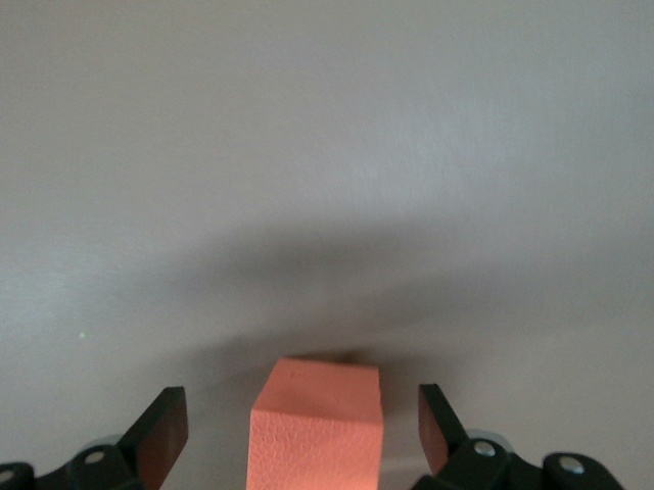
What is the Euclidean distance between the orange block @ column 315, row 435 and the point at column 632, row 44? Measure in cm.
24.5
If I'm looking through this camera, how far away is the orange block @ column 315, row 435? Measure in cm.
17.6
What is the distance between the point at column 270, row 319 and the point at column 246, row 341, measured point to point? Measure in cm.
2.0
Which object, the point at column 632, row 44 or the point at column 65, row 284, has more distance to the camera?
point at column 65, row 284
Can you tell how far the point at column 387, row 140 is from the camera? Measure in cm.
21.2
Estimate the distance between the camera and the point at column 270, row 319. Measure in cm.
22.8
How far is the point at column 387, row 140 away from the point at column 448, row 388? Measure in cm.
14.2
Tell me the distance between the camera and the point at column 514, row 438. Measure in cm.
22.1
